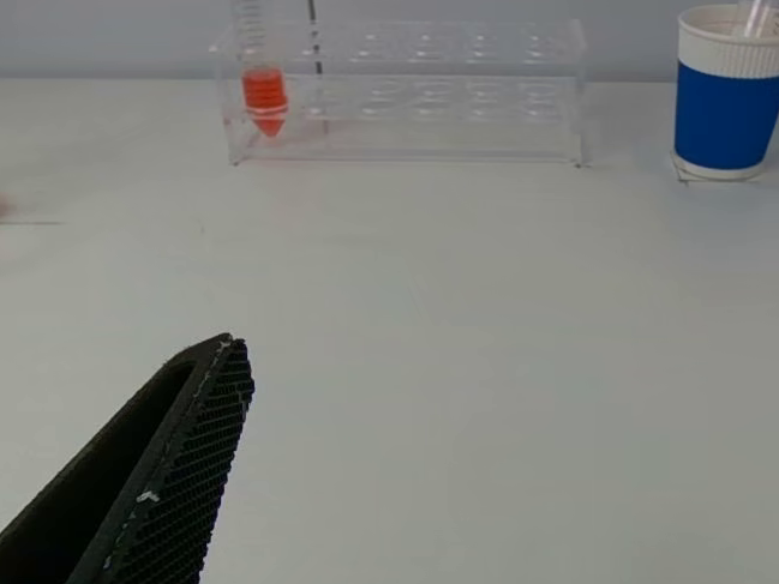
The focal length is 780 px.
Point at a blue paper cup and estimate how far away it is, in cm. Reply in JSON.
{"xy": [736, 70], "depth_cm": 45.2}
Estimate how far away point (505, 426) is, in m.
0.322
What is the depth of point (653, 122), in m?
0.585
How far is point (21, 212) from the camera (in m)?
0.469
